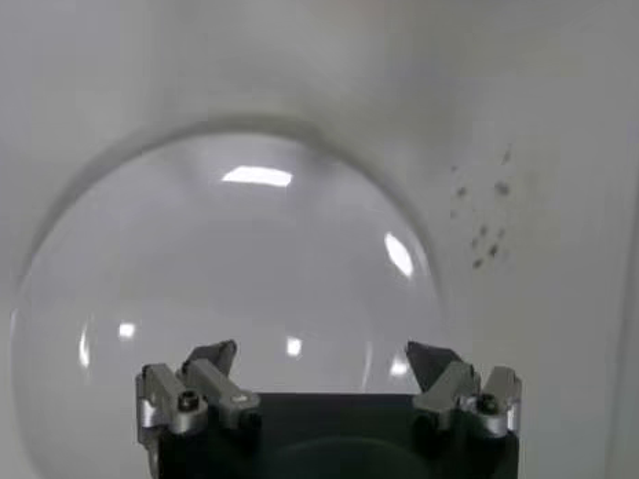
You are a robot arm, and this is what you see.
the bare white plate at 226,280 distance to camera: 35 centimetres
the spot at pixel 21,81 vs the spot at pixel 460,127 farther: The spot at pixel 460,127
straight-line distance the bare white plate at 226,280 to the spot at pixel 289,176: 9 centimetres
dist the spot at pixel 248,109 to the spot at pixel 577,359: 38 centimetres
